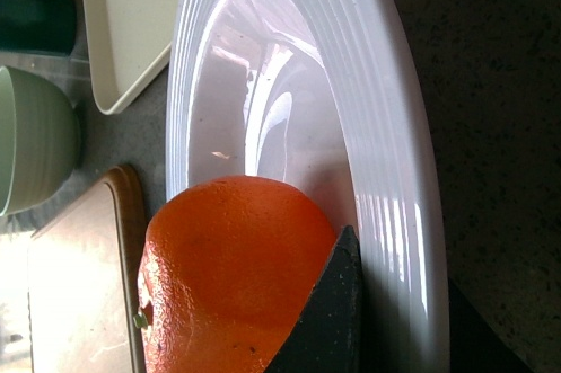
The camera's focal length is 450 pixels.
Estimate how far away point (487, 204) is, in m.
0.13
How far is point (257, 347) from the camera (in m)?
0.11
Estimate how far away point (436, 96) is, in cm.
14.5
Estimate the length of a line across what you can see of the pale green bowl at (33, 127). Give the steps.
Physical size ≈ 12.1 cm
Opposite edges: (33, 74), (33, 205)
Apparent size = 205 − 74 = 131 px
